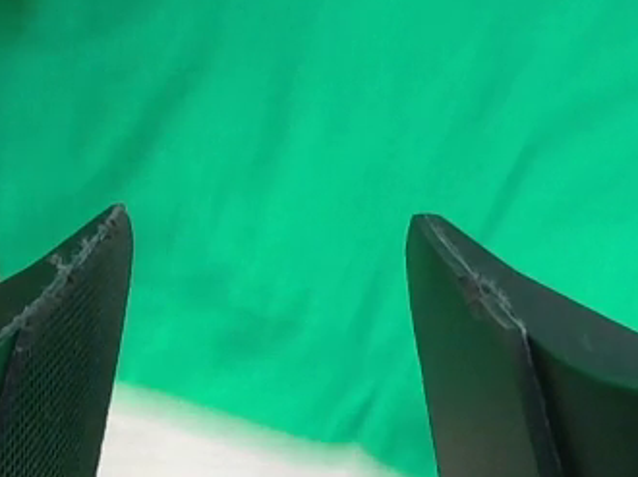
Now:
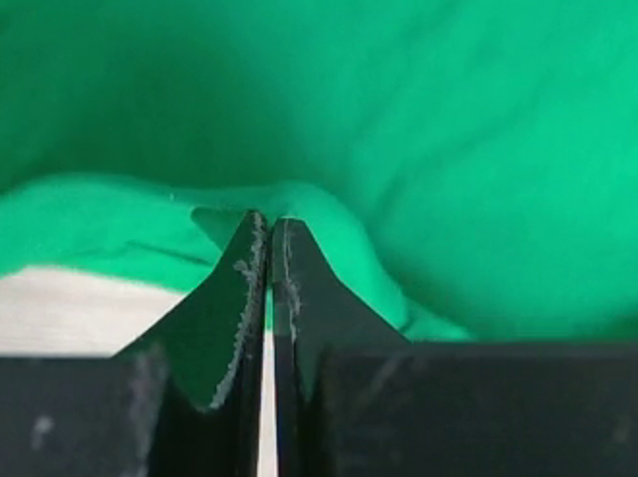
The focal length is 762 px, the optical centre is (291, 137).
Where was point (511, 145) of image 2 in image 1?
[609, 127]
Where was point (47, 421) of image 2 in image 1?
on the gripper
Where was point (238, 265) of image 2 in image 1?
on the gripper
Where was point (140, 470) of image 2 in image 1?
on the gripper
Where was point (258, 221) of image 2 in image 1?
on the gripper
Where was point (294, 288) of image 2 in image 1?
on the gripper
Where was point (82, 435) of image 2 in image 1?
on the gripper
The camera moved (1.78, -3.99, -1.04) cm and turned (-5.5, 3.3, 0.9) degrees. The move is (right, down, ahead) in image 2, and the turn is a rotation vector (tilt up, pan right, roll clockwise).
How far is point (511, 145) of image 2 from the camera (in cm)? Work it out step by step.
In image 1: (609, 127)
Lens distortion: small
Corrected for the turn = (609, 127) rotated by (5.5, -3.3, -0.9) degrees = (560, 50)
Shift in y = 50 − 145 = -95 px
Pixels from centre = 50 − 137 = -87 px
Depth = (focal length × move down − pixels from centre × move ahead) ÷ shift = (762 × (-3.99) − (-87) × (-1.04)) ÷ (-95) = (-3040.38 − 90.48) ÷ (-95) = -3130.86 ÷ (-95) = 33.0 cm
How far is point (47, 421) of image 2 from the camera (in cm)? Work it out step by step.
In image 1: it moves with the camera, so can't triangulate
Depth ≈ 3.2 cm
